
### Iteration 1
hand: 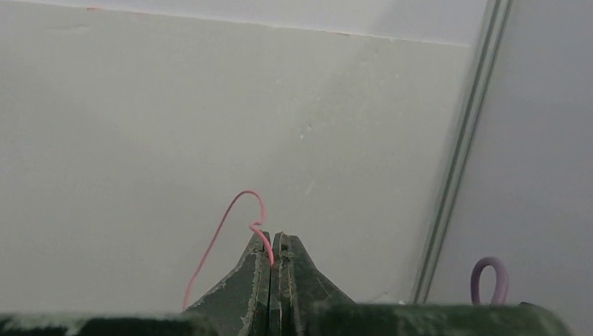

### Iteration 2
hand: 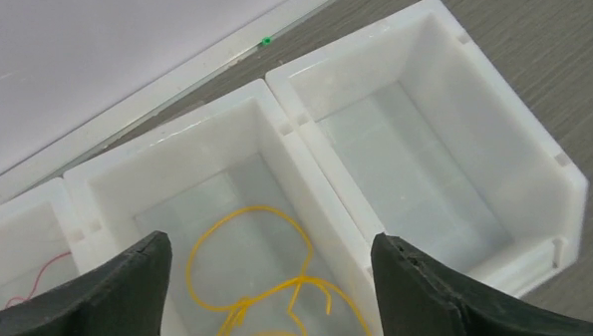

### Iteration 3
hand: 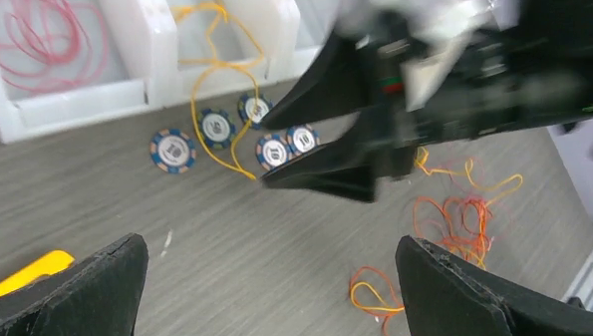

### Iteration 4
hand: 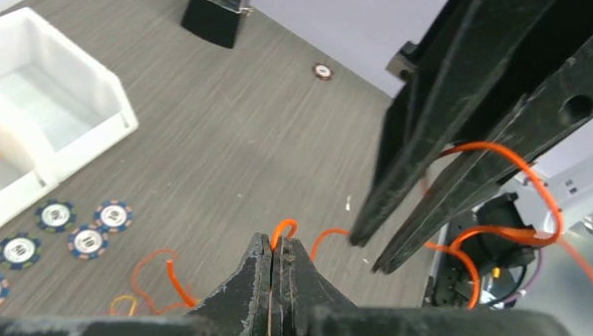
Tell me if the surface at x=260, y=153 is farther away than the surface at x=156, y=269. yes
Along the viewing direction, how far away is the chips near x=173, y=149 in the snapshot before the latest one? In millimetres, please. 382
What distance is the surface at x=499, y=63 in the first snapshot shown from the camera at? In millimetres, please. 813
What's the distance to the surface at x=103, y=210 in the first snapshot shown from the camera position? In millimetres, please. 372
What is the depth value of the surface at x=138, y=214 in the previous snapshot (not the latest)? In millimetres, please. 353
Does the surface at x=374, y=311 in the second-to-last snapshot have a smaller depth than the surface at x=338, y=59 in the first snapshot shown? yes
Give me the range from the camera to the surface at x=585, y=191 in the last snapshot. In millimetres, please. 478
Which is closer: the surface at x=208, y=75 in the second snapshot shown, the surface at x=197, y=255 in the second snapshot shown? surface at x=197, y=255 in the second snapshot shown
